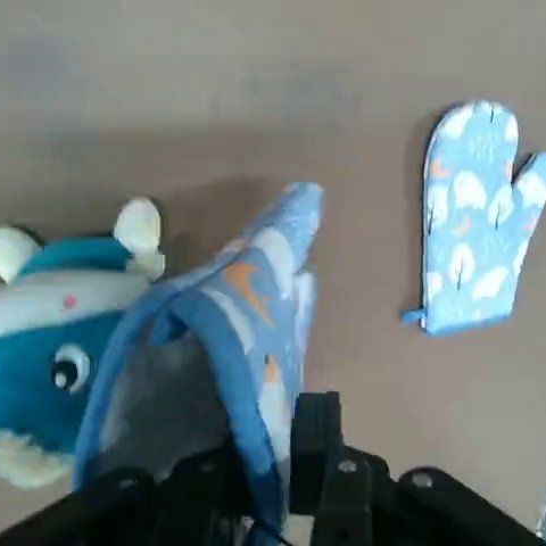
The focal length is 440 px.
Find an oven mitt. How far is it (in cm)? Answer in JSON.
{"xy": [482, 211], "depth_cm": 47.9}
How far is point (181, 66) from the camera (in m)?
0.349
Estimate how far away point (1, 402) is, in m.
0.211
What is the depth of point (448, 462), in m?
0.666
